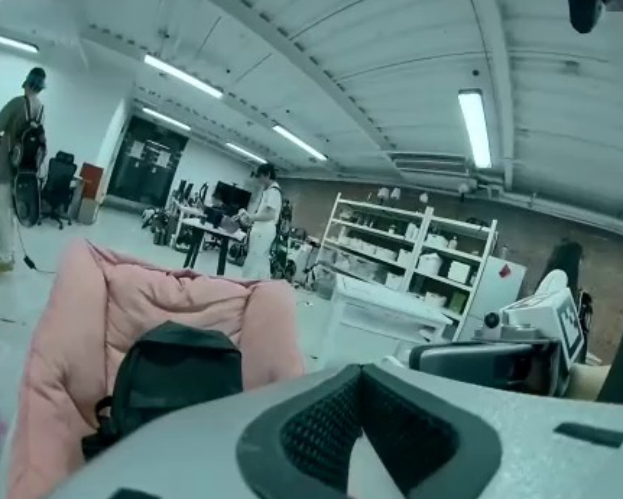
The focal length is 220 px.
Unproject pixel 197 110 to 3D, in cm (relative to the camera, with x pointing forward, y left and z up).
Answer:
(453.0, 275.5, 318.8)

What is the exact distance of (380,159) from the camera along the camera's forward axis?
386.8 centimetres

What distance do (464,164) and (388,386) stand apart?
3628mm

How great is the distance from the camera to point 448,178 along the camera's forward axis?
3001 millimetres

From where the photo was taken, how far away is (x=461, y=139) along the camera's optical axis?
2.381m

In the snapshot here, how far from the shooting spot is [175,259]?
3223mm

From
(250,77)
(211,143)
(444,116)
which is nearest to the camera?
(444,116)

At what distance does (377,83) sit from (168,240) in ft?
13.519

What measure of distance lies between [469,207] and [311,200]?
3346mm

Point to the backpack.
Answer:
[174, 375]

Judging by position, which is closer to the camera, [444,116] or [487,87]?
[487,87]

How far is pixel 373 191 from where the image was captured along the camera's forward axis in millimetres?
4121

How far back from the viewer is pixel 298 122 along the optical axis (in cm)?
385.4

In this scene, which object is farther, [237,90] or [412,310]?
[237,90]

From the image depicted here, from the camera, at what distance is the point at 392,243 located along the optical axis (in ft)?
11.863

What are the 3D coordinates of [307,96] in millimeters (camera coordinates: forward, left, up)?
(2939, 143, 2282)

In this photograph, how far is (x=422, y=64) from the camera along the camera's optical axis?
1.598 metres

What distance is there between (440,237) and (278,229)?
234.9cm
